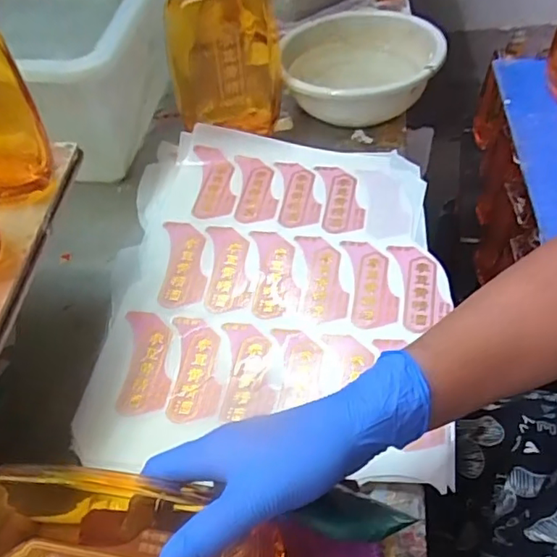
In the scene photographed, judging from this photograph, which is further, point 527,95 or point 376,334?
point 527,95

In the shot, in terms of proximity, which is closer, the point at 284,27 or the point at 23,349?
the point at 23,349

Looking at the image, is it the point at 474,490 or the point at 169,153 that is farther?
the point at 169,153

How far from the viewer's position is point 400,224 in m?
0.563

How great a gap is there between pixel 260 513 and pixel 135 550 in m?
0.062

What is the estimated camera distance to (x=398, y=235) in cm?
55.0

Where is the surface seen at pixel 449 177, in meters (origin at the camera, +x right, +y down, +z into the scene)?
(0.535, -0.304, 1.761)

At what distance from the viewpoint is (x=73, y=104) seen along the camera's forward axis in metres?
0.542

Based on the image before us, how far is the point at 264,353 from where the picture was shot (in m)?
0.479

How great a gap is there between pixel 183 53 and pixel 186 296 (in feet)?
0.842

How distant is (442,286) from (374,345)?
9.0 cm

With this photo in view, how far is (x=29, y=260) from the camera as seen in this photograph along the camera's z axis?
0.397 meters

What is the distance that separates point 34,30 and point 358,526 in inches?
32.14

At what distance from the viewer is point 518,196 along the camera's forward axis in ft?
2.506

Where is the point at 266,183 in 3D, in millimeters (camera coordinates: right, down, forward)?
(-11, -99, 622)

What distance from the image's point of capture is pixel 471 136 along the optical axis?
1108 millimetres

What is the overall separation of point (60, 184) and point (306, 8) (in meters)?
0.566

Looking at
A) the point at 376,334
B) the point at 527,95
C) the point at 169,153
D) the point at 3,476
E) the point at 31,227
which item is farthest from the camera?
the point at 527,95

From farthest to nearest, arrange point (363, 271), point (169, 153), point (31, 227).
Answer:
point (169, 153), point (363, 271), point (31, 227)

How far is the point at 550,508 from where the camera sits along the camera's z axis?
0.365 m

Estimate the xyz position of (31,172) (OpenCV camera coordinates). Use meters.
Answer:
(-0.180, -0.075, 0.432)

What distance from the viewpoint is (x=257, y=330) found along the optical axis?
496 mm

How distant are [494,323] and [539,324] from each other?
0.028 metres
